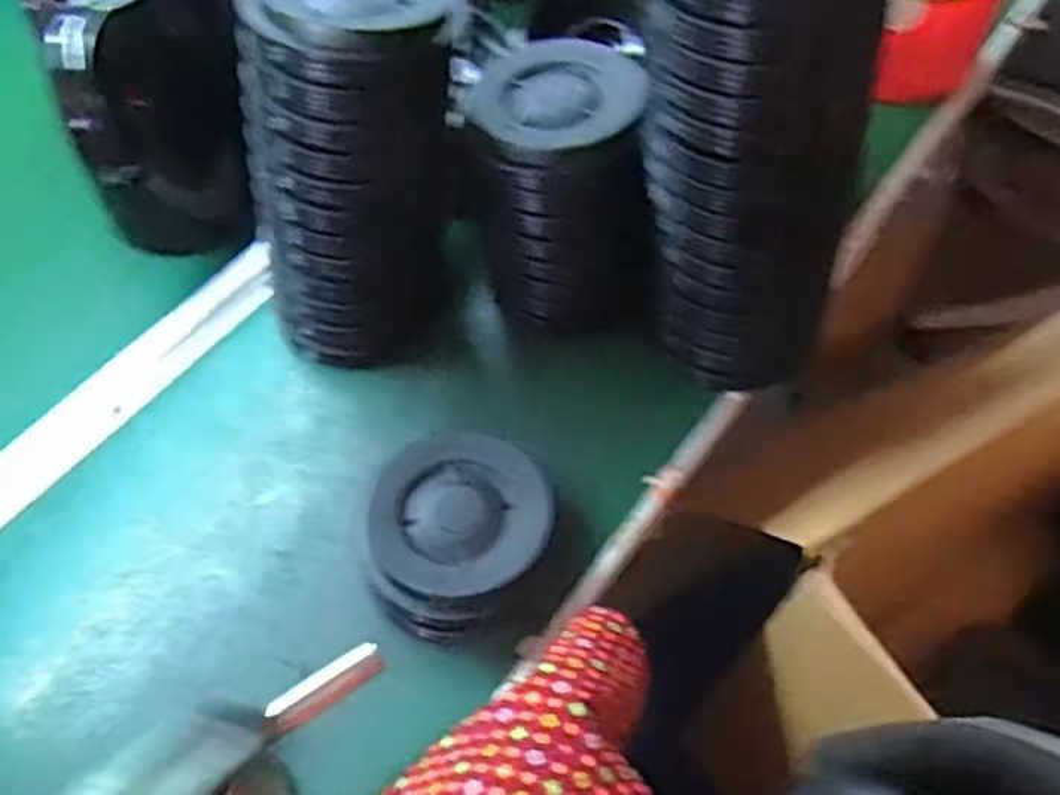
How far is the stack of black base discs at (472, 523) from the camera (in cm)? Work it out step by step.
Opposite edges: (460, 431), (460, 637)
Actual size ≈ 12.4 cm
Size in pixels = 637 − 431 = 206 px
Focal length ≈ 930 px
Distance = focal length × actual size / size in pixels = 930 × 12.4 / 206 = 56.0 cm
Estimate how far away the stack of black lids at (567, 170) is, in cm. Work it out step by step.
Opposite edges: (555, 38), (555, 335)
Actual size ≈ 20.6 cm
Size in pixels = 335 − 38 = 297 px
Distance = focal length × actual size / size in pixels = 930 × 20.6 / 297 = 64.5 cm
